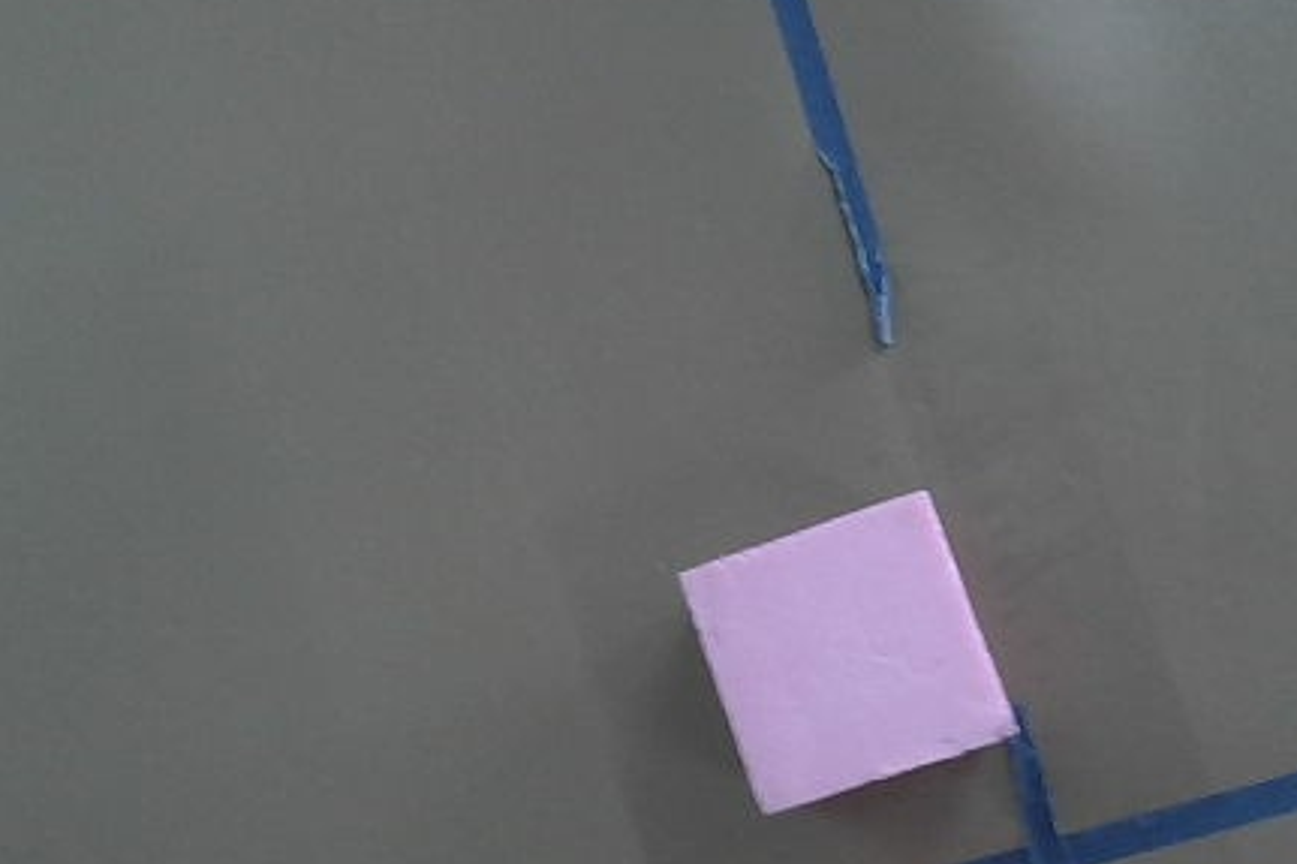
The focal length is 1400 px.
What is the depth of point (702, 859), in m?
0.38
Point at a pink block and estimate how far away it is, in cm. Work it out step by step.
Pixel: (856, 675)
Edge pixels: (723, 698), (970, 611)
Size in the image = sqrt((970 - 723)**2 + (698 - 611)**2) = 262 px
Real size ~ 6.1 cm
Distance from the camera = focal length * real size / size in the image = 1400 * 6.1 / 262 = 32.6 cm
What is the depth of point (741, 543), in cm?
38.9
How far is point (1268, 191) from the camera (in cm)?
38.7
